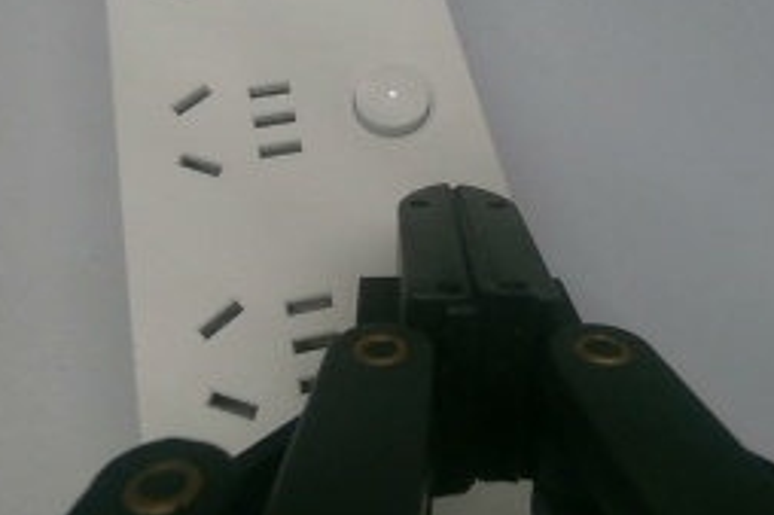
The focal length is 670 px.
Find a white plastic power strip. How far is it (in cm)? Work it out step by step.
Position in the image: (297, 105)
Edge pixels: (121, 147), (483, 120)
Size in pixels = sqrt((483 - 121)**2 + (147 - 120)**2) = 363 px
True size ~ 6.5 cm
Distance = focal length * true size / size in pixels = 670 * 6.5 / 363 = 12.0 cm
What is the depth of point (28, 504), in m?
0.119
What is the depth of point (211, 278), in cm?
10.6
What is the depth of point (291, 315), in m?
0.104
